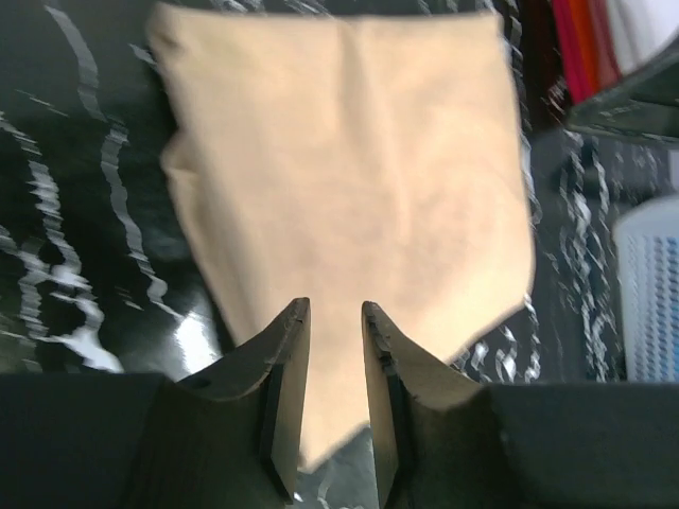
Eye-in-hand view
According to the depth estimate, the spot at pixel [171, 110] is 0.194 meters from the camera.
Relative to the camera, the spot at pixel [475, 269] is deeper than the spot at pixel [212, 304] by 0.064 meters.
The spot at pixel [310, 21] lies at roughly 0.223 meters from the camera.
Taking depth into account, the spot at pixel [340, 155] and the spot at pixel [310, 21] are 0.074 meters apart.
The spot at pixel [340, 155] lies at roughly 0.224 meters from the camera.
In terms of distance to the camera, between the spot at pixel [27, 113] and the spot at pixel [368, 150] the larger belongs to the spot at pixel [368, 150].
